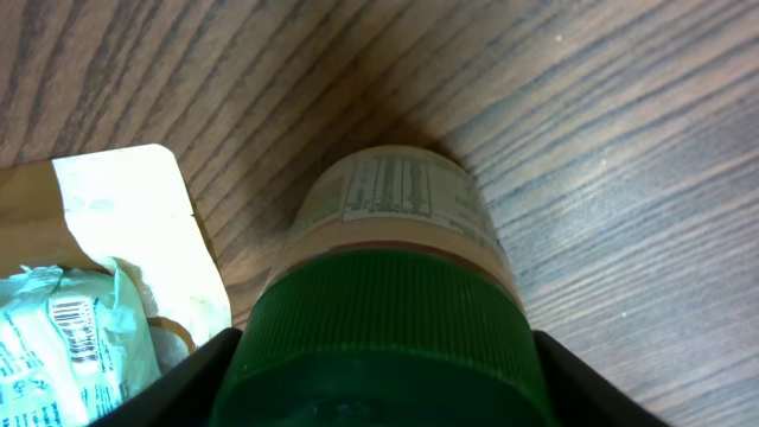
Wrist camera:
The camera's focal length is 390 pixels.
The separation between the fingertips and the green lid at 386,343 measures 39 mm.
